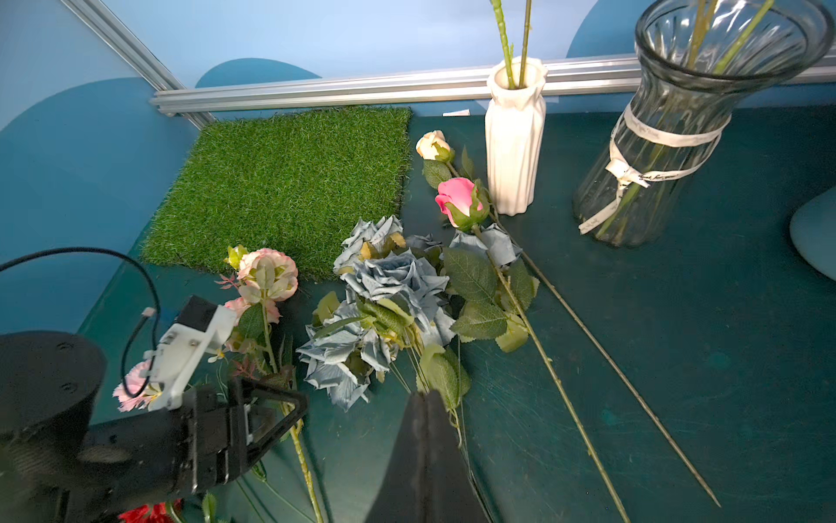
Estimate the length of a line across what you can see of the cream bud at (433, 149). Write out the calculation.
Real span ≈ 5.1 cm
Opposite edges: (424, 134), (441, 161)
Apparent span = √((441 - 424)² + (161 - 134)²) = 32 px
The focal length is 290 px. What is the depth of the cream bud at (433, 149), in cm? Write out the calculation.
Distance = focal length × real span / apparent span = 290 × 5.1 / 32 = 46.2 cm
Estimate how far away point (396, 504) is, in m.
0.061
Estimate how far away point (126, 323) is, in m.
0.481
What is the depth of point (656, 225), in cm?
31.0
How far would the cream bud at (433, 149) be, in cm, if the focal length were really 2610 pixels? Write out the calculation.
Distance = focal length × real span / apparent span = 2610 × 5.1 / 32 = 416.0 cm
